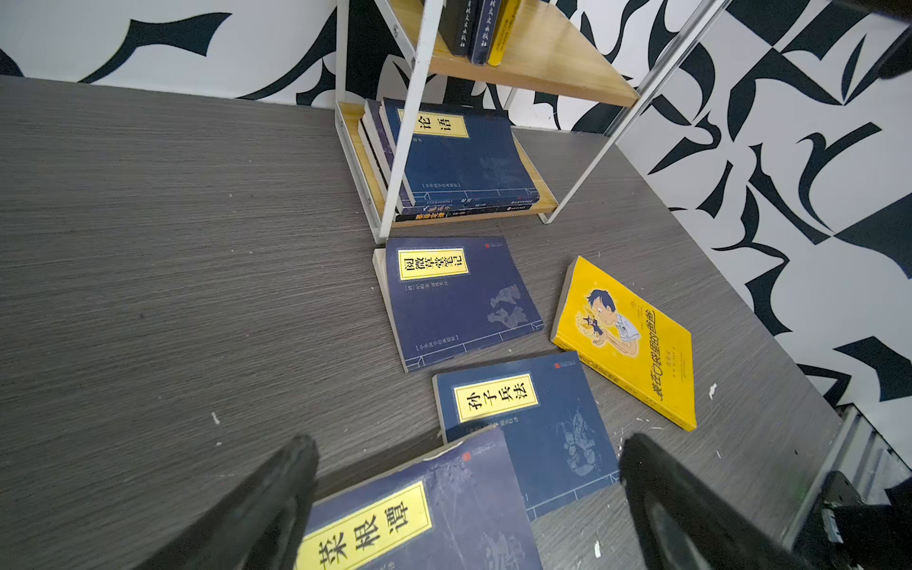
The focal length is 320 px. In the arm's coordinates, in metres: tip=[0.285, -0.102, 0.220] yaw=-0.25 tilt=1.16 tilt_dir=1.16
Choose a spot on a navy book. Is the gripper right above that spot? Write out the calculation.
Navy book: at (533, 394)
Where the gripper would land: (377, 507)
Error right in the picture ≈ 0.150 m
Error up in the picture ≈ 0.095 m
Picture right, in the arm's axes = (cos(yaw), sin(yaw)) = (cos(-0.25), sin(-0.25)) = (0.969, -0.247)
Picture up, in the arm's axes = (-sin(yaw), cos(yaw)) = (0.247, 0.969)
Move = error right · picture right + error up · picture up = 0.150 · (0.969, -0.247) + 0.095 · (0.247, 0.969) = (0.169, 0.055) m
Goal = tip + move = (0.285, -0.102) + (0.169, 0.055) = (0.454, -0.047) m
Distance to move = √(0.169² + 0.055²) = 0.178 m
Lined up (within 0.02 m)? 0.178 ≥ 0.02, so no
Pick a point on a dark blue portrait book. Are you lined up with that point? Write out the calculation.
Dark blue portrait book: at (438, 513)
Where the gripper would land: (377, 507)
Error right in the picture ≈ 0.047 m
Error up in the picture ≈ -0.003 m
Picture right, in the arm's axes = (cos(yaw), sin(yaw)) = (cos(-0.25), sin(-0.25)) = (0.969, -0.247)
Picture up, in the arm's axes = (-sin(yaw), cos(yaw)) = (0.247, 0.969)
Move = error right · picture right + error up · picture up = 0.047 · (0.969, -0.247) + (-0.003) · (0.247, 0.969) = (0.045, -0.015) m
Goal = tip + move = (0.285, -0.102) + (0.045, -0.015) = (0.330, -0.117) m
Distance to move = √(0.045² + (-0.015)²) = 0.047 m
Lined up (within 0.02 m)? 0.047 ≥ 0.02, so no
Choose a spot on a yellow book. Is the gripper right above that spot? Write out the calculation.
Yellow book: at (628, 341)
Where the gripper would land: (377, 507)
Error right in the picture ≈ 0.306 m
Error up in the picture ≈ 0.177 m
Picture right, in the arm's axes = (cos(yaw), sin(yaw)) = (cos(-0.25), sin(-0.25)) = (0.969, -0.247)
Picture up, in the arm's axes = (-sin(yaw), cos(yaw)) = (0.247, 0.969)
Move = error right · picture right + error up · picture up = 0.306 · (0.969, -0.247) + 0.177 · (0.247, 0.969) = (0.340, 0.096) m
Goal = tip + move = (0.285, -0.102) + (0.340, 0.096) = (0.625, -0.006) m
Distance to move = √(0.340² + 0.096²) = 0.353 m
Lined up (within 0.02 m)? 0.353 ≥ 0.02, so no
